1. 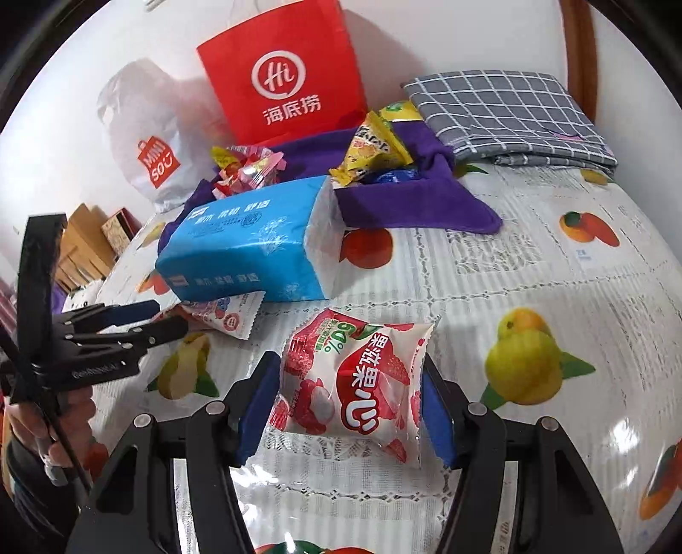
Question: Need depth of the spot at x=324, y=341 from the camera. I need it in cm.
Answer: Approximately 11.0cm.

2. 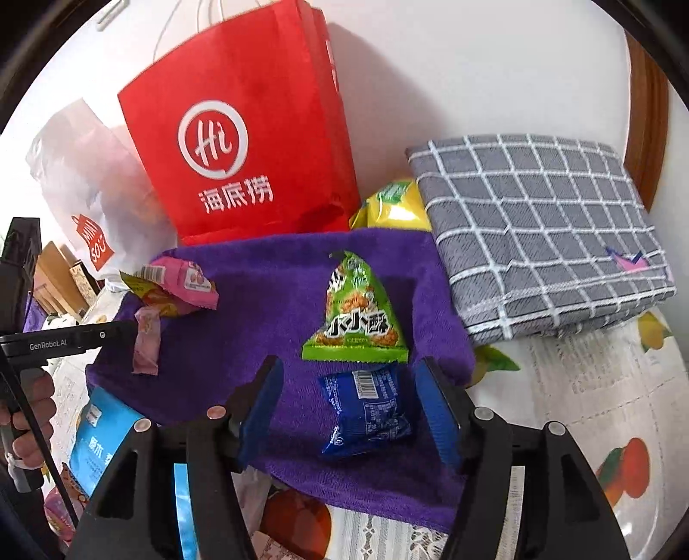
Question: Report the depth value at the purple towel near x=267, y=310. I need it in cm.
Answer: 23.6cm, roughly.

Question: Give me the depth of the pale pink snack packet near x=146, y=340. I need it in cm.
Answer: That's 19.8cm.

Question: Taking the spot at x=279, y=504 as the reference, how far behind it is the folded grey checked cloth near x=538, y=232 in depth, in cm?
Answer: Just about 7.8cm.

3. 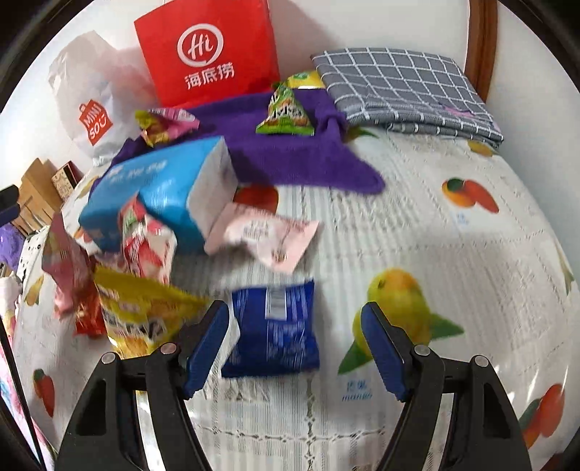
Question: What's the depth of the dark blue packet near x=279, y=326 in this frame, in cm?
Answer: That's 11.1cm.

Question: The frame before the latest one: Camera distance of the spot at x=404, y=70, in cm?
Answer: 22.0cm.

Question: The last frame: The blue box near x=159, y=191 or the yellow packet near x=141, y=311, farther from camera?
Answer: Probably the blue box.

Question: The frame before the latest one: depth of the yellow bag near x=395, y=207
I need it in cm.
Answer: The camera is 25.1cm from the yellow bag near x=395, y=207.

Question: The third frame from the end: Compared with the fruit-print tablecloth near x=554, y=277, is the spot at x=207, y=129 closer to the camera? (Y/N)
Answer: N

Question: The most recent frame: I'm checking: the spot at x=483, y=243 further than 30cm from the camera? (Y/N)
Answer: N

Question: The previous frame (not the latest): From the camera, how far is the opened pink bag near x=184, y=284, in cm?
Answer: 21.5cm, roughly.

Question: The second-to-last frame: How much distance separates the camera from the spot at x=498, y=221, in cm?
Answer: It's 20.5cm away.

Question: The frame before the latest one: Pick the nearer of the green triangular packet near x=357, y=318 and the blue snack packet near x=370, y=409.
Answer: That would be the blue snack packet.

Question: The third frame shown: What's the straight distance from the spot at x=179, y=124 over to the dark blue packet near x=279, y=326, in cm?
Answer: The distance is about 32.1cm.

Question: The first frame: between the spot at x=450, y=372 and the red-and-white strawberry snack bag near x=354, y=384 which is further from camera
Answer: I'd go with the spot at x=450, y=372.

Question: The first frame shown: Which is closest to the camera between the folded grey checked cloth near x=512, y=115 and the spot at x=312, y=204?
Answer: The spot at x=312, y=204 is closer.

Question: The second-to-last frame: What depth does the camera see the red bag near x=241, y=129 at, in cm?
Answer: It's roughly 18.9cm from the lens.

